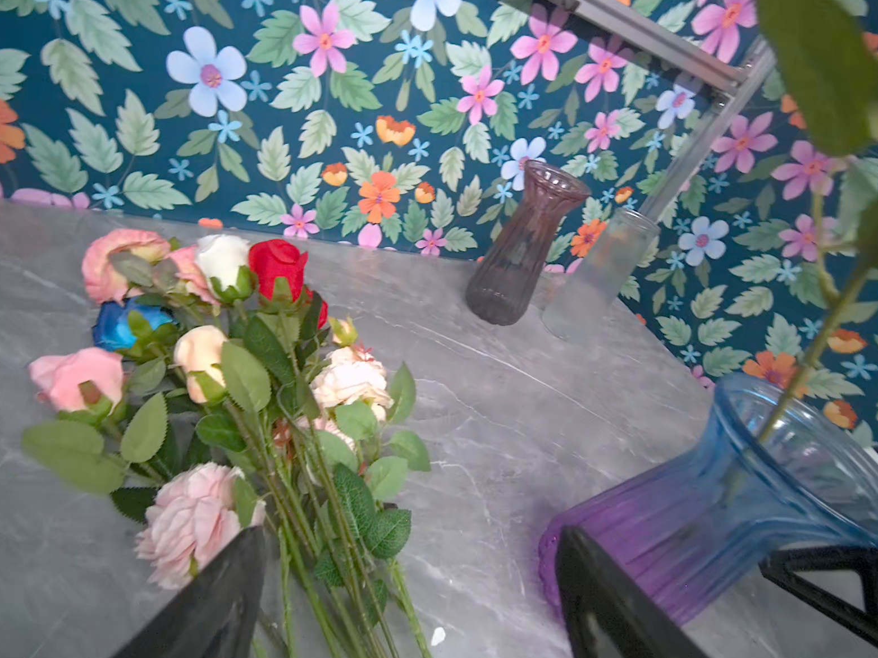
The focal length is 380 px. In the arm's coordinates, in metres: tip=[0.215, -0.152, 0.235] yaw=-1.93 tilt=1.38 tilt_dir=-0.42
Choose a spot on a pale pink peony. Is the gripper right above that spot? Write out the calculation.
Pale pink peony: at (191, 518)
Going straight down, the gripper lands: below the image
Offset right in the image ≈ -0.088 m
Offset up in the image ≈ 0.076 m
Image right, in the arm's axes = (cos(yaw), sin(yaw)) = (cos(-1.93), sin(-1.93)) = (-0.352, -0.936)
Image up, in the arm's axes = (-sin(yaw), cos(yaw)) = (0.936, -0.352)
Move = offset right × image right + offset up × image up = -0.088 × (-0.352, -0.936) + 0.076 × (0.936, -0.352) = (0.102, 0.056) m
Goal = tip + move = (0.215, -0.152) + (0.102, 0.056) = (0.317, -0.096) m
Length of the move = √(0.102² + 0.056²) = 0.116 m
Lined up (within 0.02 m)? 0.116 ≥ 0.02, so no
